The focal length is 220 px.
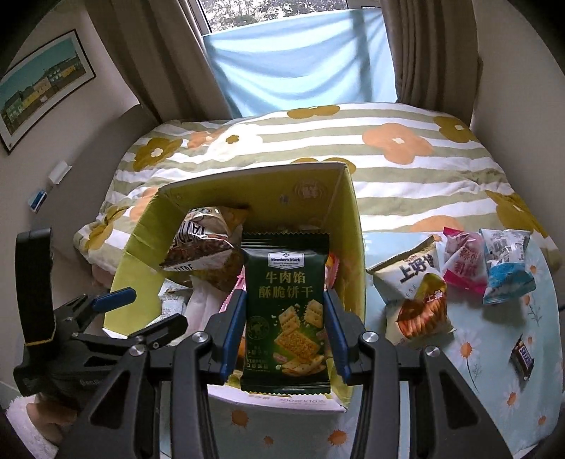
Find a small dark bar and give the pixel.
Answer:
[523, 357]

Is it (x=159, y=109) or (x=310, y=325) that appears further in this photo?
(x=159, y=109)

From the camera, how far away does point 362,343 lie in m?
0.073

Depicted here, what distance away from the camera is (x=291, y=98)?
3.964 ft

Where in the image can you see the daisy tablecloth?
(477, 371)

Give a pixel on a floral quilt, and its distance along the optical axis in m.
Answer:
(388, 159), 0.678 m

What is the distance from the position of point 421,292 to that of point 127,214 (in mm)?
956

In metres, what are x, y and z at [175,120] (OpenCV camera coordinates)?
(-0.719, -0.807, 1.161)

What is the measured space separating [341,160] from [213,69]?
111.2 centimetres

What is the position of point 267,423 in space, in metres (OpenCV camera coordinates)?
(-0.020, 0.237, 0.209)

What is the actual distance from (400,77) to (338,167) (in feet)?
3.777

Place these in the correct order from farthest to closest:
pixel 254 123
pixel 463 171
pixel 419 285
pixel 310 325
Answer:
1. pixel 254 123
2. pixel 463 171
3. pixel 419 285
4. pixel 310 325

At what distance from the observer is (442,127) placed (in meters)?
0.716

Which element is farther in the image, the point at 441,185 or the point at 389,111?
the point at 389,111

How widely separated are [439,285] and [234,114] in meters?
1.604

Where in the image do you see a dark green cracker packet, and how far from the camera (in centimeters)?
(286,311), 11.5 centimeters

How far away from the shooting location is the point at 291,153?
809mm

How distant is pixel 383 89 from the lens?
1015 mm

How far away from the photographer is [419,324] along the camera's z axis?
0.199 m

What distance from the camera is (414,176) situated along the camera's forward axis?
2.023ft

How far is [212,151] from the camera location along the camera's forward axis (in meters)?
0.951
